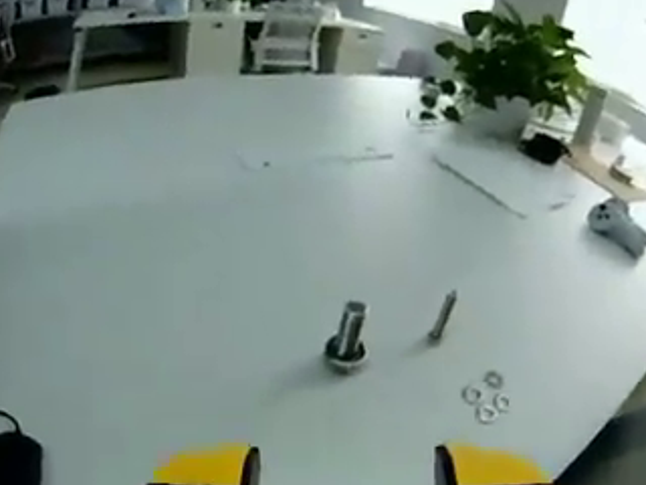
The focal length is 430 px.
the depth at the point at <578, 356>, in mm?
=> Looks like 416 millimeters.
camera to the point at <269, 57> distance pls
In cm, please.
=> I'd estimate 310 centimeters.
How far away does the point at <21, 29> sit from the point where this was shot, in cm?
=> Maybe 372 centimeters.
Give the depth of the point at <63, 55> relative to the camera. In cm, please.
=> It's about 419 centimeters away.
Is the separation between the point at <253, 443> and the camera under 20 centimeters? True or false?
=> false
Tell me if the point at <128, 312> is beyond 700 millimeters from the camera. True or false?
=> false
